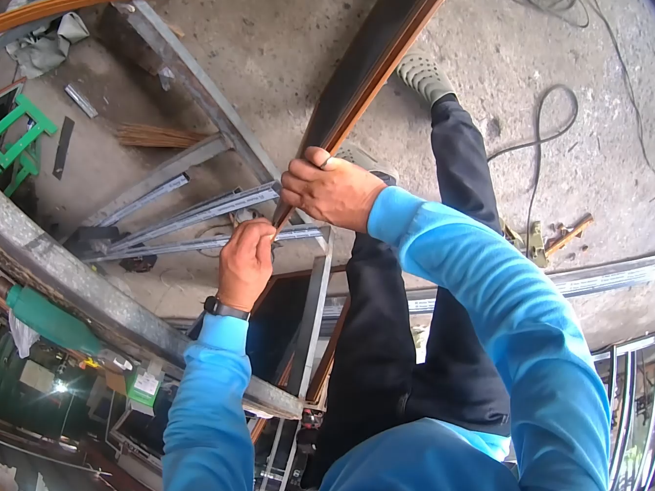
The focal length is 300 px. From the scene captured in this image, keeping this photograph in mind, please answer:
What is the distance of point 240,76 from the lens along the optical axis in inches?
30.63

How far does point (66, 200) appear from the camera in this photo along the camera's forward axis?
1.316 m

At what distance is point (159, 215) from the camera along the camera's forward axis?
4.470 ft

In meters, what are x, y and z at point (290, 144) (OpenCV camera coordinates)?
(-0.114, -0.337, 0.960)

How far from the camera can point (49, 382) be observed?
162.96 inches

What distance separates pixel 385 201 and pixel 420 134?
2.091 feet

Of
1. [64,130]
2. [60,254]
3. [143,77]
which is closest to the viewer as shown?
[60,254]

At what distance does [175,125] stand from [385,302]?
2.991 ft

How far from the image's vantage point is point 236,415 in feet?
1.235

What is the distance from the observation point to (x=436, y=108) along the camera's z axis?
2.260ft

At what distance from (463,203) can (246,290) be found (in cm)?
43.8

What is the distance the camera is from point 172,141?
0.961 meters

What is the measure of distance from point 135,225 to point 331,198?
149.0cm

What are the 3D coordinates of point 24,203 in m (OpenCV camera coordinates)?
(-1.759, -0.294, 1.094)

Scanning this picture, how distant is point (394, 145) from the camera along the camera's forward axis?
0.916 meters

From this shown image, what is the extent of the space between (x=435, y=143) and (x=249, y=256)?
53.0 cm

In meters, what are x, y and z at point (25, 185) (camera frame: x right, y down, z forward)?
(-1.666, -0.390, 1.025)

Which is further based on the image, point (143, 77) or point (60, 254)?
point (143, 77)

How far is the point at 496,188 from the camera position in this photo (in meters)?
0.953

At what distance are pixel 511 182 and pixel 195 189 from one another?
4.195 feet

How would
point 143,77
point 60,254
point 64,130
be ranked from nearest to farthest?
point 60,254, point 143,77, point 64,130

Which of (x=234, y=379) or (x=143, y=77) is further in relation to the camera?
(x=143, y=77)
